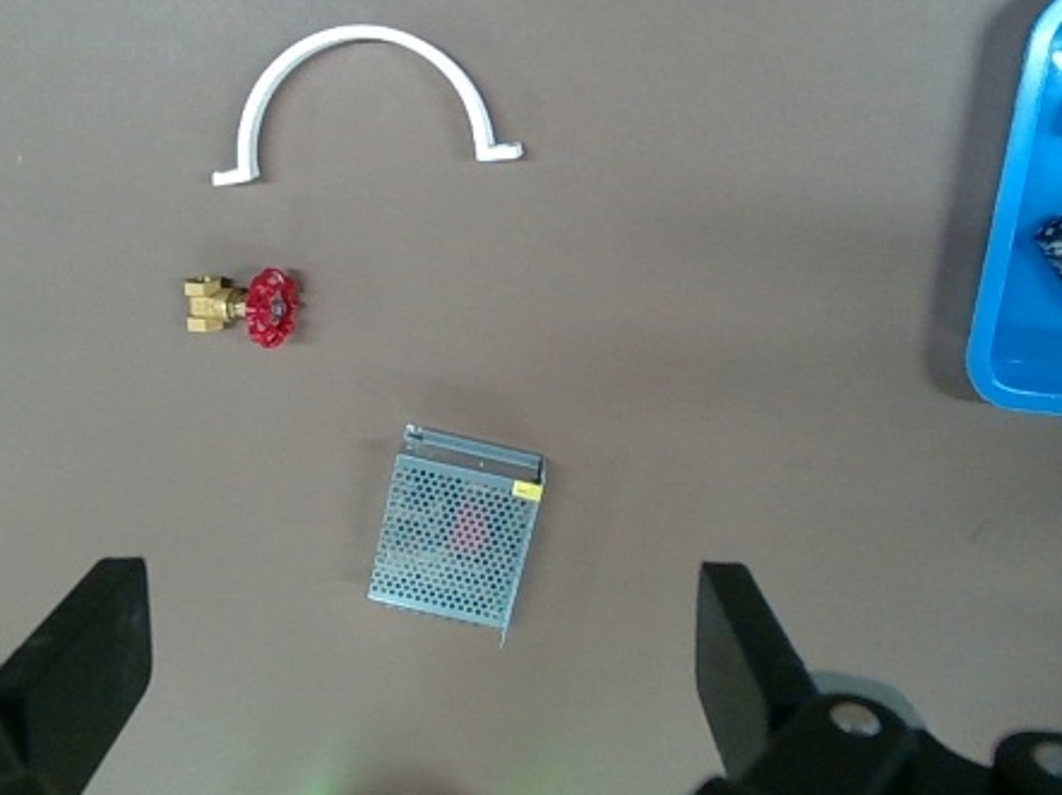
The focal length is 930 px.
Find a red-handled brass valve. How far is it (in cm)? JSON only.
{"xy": [267, 306], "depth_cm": 60.3}
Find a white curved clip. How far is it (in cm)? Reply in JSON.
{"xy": [486, 150], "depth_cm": 58.6}
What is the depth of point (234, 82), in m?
0.61
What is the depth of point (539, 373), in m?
0.64
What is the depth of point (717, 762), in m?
0.69
